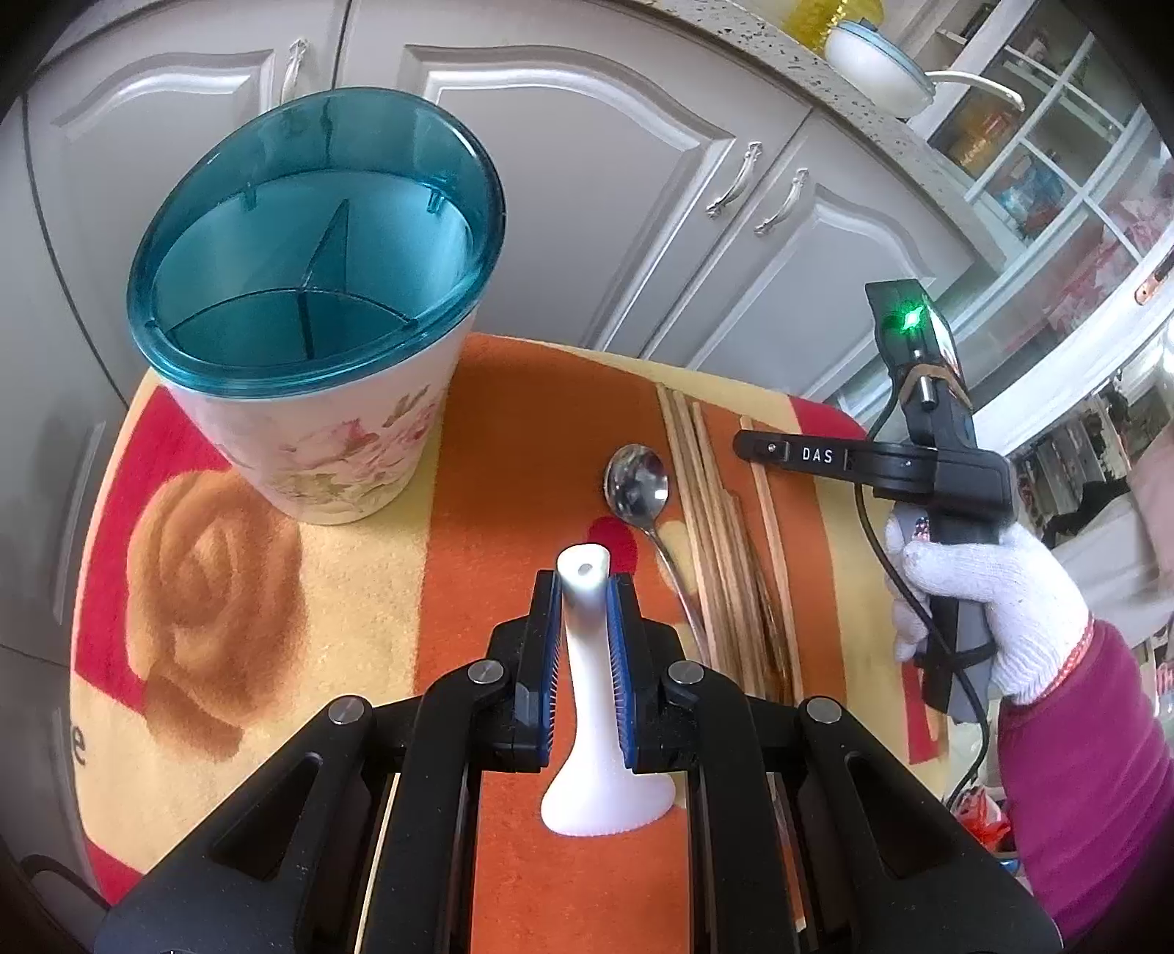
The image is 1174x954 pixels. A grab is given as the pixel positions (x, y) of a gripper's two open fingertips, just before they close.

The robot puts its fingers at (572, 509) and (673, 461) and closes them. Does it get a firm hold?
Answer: Yes

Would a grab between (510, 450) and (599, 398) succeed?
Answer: No

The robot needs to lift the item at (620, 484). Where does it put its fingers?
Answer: [[558, 470], [697, 502]]

